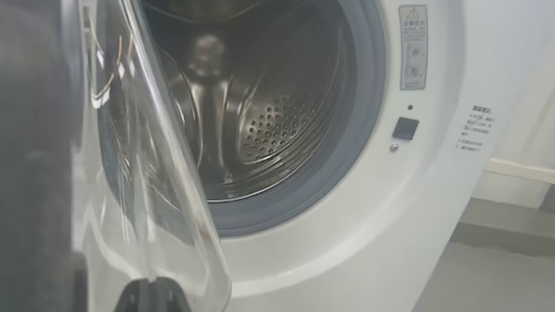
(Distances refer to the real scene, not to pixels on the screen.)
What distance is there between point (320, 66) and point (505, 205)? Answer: 1.309 m
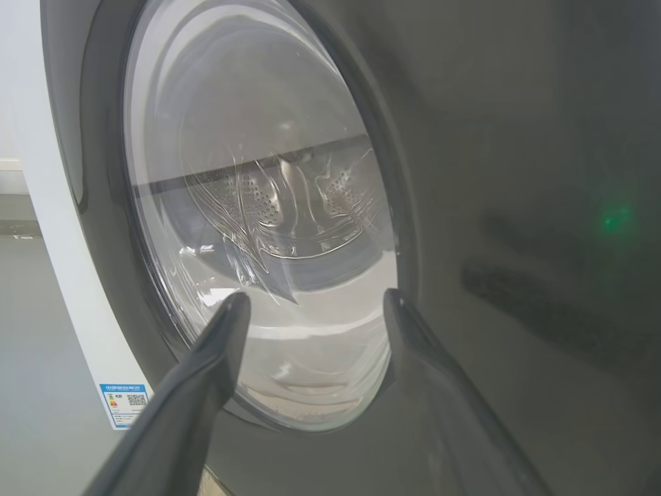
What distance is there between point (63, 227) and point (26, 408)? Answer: 0.440 m
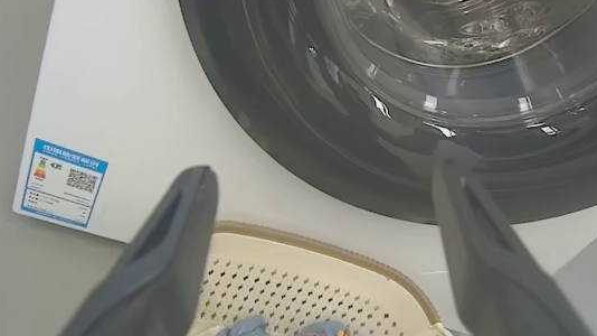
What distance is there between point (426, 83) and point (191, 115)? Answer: 0.212 m
